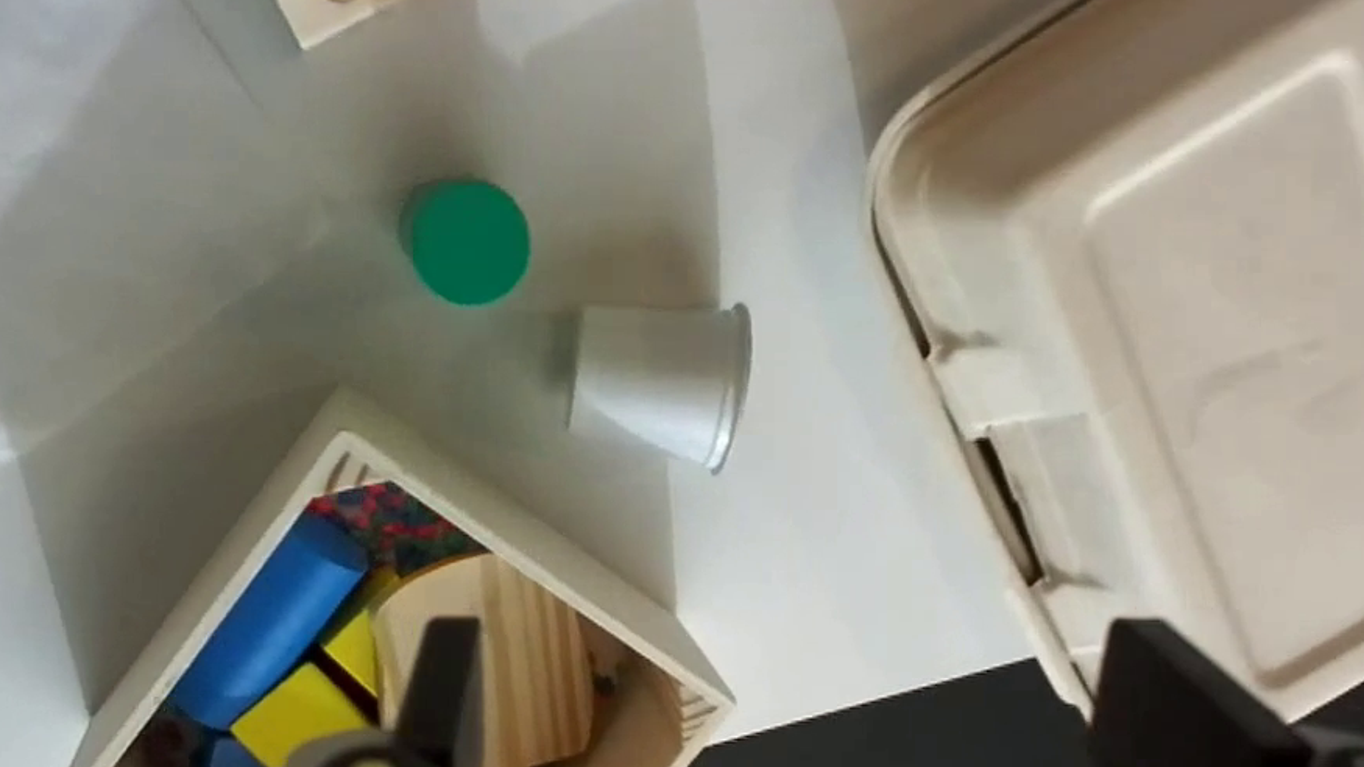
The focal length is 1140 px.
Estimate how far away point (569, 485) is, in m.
0.354
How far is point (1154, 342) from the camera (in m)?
0.293
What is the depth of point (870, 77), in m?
0.332
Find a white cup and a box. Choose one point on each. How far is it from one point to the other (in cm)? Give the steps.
White cup: at (664, 378), depth ≈ 30.5 cm
Box: at (515, 547), depth ≈ 29.0 cm
Gap across the image ≈ 6.0 cm
Depth gap = 30.5 - 29.0 = 1.5 cm
Total distance = sqrt(gap across the image^2 + depth gap^2) = sqrt(6.0^2 + 1.5^2) = 6.2 cm
